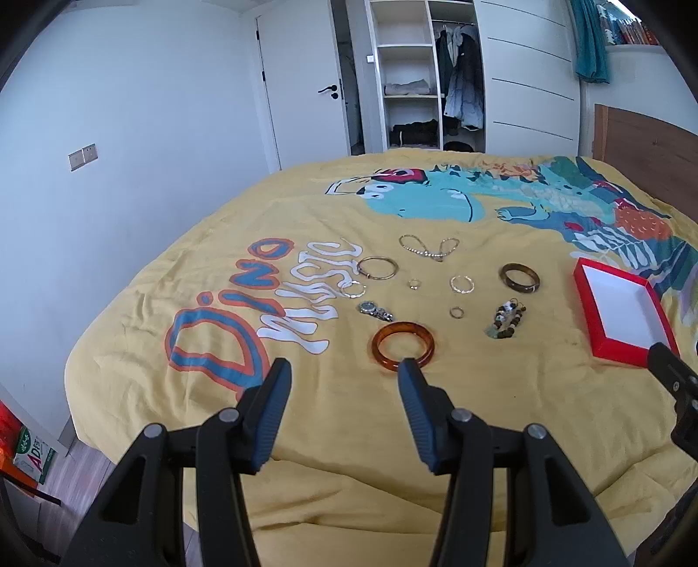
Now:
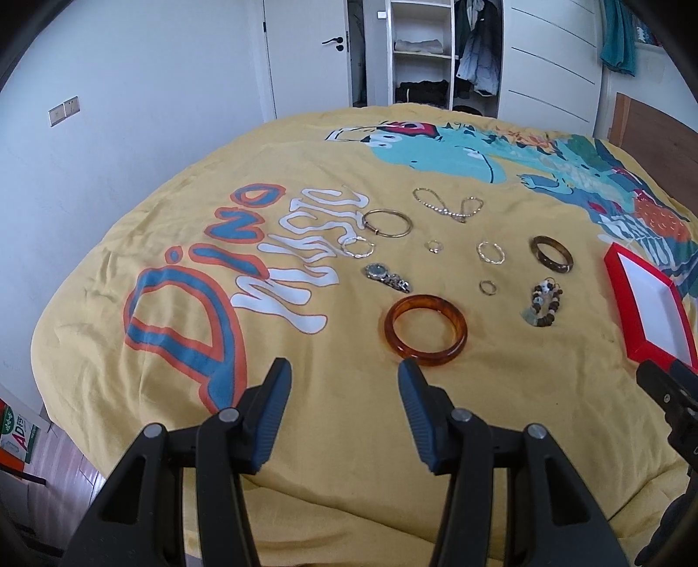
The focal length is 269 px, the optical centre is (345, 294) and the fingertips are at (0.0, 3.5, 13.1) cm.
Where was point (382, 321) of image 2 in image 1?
[370, 343]
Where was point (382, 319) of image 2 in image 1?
[370, 341]
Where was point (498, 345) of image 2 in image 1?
[461, 355]
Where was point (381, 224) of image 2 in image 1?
[372, 269]
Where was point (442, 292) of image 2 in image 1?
[418, 319]
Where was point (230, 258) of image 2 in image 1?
[253, 302]
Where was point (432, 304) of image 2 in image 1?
[409, 329]
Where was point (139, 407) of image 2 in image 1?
[186, 412]
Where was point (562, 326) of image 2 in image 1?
[522, 337]
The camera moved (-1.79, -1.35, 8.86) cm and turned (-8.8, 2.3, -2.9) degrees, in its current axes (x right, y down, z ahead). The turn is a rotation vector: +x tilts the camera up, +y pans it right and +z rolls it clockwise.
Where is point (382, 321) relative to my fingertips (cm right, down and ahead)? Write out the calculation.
Same point in image 1: (370, 343)
Lens distortion: small
Corrected for the turn = (370, 343) rotated by (8.8, -2.3, 2.9) degrees = (357, 302)
Parallax in x = 357 − 382 = -25 px
Pixels from centre = 357 − 345 = 12 px
Depth = (focal length × move right − pixels from centre × move ahead) ÷ parallax = (269 × (-1.79) − 12 × 8.86) ÷ (-25) = (-481.51 − 106.32) ÷ (-25) = -587.83 ÷ (-25) = 23.5 cm
Right of the camera = (x − centre x) × depth ÷ focal length = (382 − 345) × 23.5 ÷ 269 = 3.2 cm
Down from the camera = (y − centre y) × depth ÷ focal length = (321 − 294) × 23.5 ÷ 269 = 2.4 cm
Offset = (right, down, depth) − fingertips = (3.2, 2.4, 23.5) − (0.0, 3.5, 13.1) = (3.2, -1.1, 10.4) cm
Between the fingers? no
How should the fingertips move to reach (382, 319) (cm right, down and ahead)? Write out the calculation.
Same point in image 1: (370, 341)
Lens distortion: small
Corrected for the turn = (370, 341) rotated by (8.8, -2.3, 2.9) degrees = (358, 300)
Parallax in x = 358 − 382 = -24 px
Pixels from centre = 358 − 345 = 13 px
Depth = (focal length × move right − pixels from centre × move ahead) ÷ parallax = (269 × (-1.79) − 13 × 8.86) ÷ (-24) = (-481.51 − 115.18) ÷ (-24) = -596.69 ÷ (-24) = 24.9 cm
Right of the camera = (x − centre x) × depth ÷ focal length = (382 − 345) × 24.9 ÷ 269 = 3.4 cm
Down from the camera = (y − centre y) × depth ÷ focal length = (319 − 294) × 24.9 ÷ 269 = 2.3 cm
Offset = (right, down, depth) − fingertips = (3.4, 2.3, 24.9) − (0.0, 3.5, 13.1) = (3.4, -1.2, 11.8) cm
Between the fingers? no
